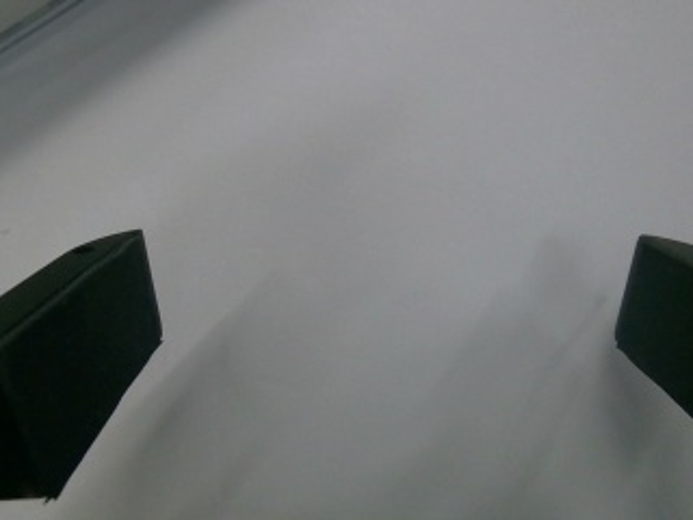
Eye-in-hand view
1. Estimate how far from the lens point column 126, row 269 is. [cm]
8.1
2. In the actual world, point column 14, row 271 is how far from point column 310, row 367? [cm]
8.4
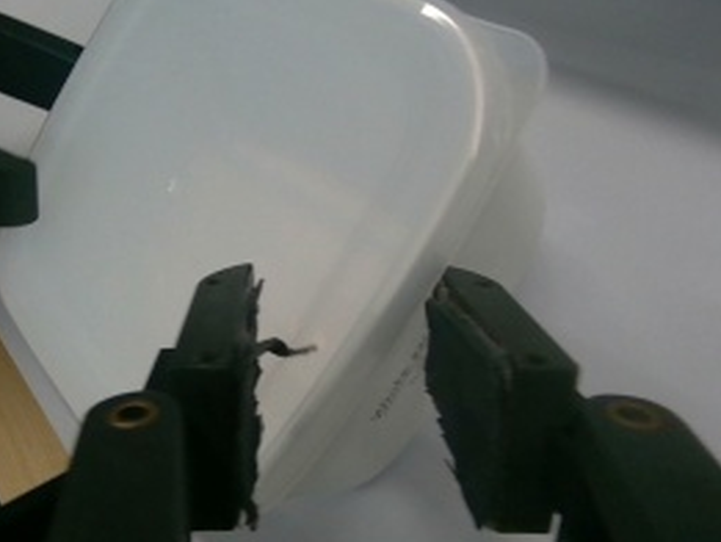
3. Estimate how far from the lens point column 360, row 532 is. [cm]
15.7
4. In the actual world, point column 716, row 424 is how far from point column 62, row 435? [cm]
19.8
